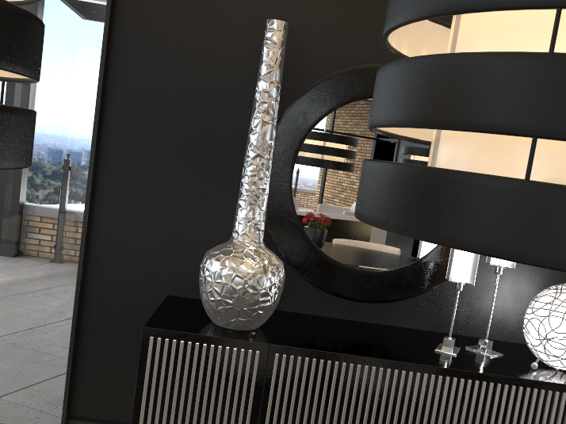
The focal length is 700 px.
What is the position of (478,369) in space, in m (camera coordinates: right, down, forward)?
(0.76, 0.61, 2.67)

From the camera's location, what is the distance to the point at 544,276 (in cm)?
321

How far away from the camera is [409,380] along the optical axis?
2619 mm

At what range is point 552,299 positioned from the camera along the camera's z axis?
2.74 m

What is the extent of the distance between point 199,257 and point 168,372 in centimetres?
69

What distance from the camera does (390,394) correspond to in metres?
2.63

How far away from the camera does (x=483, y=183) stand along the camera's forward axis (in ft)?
1.85

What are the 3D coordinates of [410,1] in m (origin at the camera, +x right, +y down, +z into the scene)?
(0.12, -0.20, 0.66)

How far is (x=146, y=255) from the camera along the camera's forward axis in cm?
318

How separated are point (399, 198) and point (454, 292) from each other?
8.81ft

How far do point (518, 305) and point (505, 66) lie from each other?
2869 mm

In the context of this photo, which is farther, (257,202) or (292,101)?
(292,101)

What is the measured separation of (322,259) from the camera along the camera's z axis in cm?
316

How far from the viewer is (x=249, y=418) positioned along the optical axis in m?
2.63

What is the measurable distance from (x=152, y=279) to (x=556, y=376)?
1.77 m

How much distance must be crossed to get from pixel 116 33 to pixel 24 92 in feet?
1.57

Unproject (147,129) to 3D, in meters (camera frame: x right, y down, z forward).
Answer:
(-0.60, -0.36, 3.13)

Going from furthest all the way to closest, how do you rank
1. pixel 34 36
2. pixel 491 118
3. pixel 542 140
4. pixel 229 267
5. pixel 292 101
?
1. pixel 292 101
2. pixel 229 267
3. pixel 34 36
4. pixel 542 140
5. pixel 491 118

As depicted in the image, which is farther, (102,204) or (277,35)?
(102,204)

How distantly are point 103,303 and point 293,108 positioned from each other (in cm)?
123

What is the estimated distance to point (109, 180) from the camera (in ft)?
10.3

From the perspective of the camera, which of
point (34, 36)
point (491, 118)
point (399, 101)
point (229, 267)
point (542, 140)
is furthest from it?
point (229, 267)

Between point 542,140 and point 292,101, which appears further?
point 292,101
